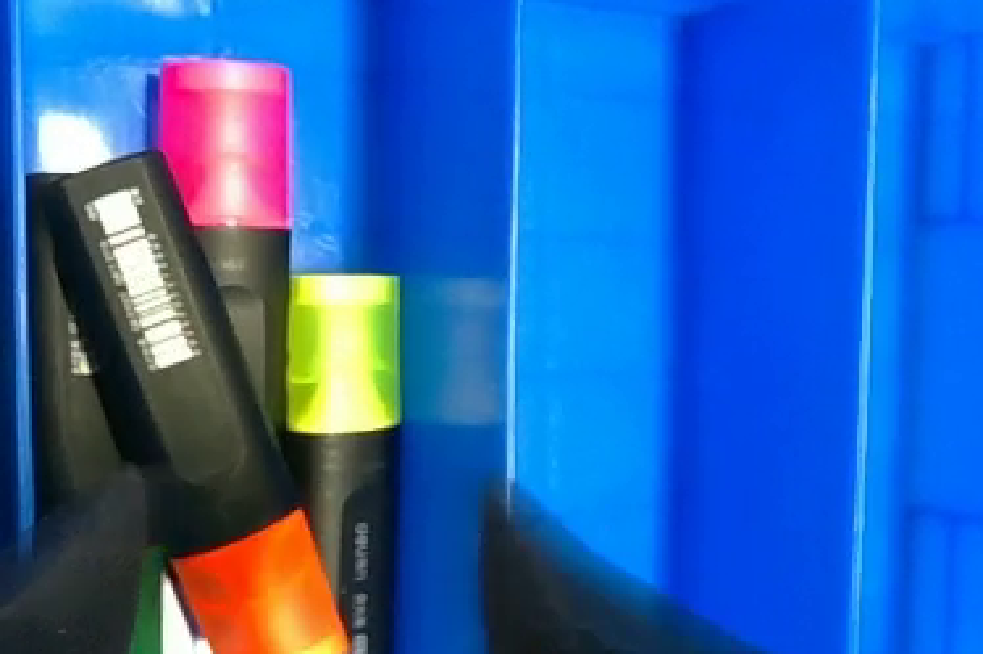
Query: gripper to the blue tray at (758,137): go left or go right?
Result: right
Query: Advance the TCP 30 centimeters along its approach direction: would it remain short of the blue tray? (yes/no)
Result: no
